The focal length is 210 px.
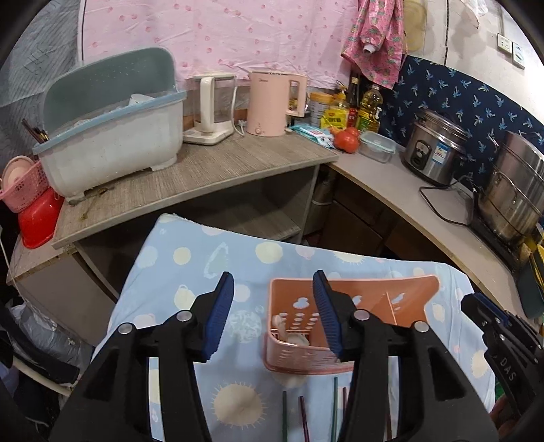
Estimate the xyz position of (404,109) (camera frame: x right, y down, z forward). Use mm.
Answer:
(688, -580, 815)

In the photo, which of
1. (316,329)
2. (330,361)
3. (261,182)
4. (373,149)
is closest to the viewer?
(330,361)

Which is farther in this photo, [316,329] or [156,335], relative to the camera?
[316,329]

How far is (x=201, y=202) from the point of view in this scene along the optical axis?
2.943ft

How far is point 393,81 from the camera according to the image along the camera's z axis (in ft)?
2.422

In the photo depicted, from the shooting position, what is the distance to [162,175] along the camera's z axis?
0.440 metres

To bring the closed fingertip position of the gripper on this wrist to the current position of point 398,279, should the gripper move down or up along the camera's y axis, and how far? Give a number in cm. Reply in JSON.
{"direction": "down", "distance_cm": 2.4}

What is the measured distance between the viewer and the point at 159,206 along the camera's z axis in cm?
37.6

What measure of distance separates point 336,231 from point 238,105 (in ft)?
2.167

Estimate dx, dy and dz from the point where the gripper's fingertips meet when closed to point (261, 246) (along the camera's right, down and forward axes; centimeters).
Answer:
(-1.9, 1.0, 23.4)

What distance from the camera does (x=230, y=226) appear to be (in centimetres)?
82.1

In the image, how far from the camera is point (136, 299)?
0.866 ft

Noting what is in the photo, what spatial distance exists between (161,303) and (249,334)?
0.465 ft

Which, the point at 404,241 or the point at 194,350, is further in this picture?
the point at 404,241

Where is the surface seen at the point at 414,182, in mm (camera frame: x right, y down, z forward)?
(509, -137, 614)

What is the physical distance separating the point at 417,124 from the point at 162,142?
83.5cm

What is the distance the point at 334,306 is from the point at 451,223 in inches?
24.84

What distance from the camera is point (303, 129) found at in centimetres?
73.3

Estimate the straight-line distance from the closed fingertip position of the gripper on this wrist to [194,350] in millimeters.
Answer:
76

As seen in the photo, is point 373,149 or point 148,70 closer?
point 148,70

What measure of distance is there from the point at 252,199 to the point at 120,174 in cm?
62.6

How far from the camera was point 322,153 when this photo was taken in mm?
604

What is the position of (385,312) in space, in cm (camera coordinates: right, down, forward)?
(12.0, 9.7, 18.4)

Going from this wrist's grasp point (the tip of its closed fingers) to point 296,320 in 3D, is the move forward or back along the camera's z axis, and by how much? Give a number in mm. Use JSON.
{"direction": "forward", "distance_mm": 91}

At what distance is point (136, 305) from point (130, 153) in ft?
1.046

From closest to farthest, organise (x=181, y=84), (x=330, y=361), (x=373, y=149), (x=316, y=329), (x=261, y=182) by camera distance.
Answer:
(x=330, y=361) → (x=316, y=329) → (x=181, y=84) → (x=373, y=149) → (x=261, y=182)

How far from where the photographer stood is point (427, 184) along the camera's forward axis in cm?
62.5
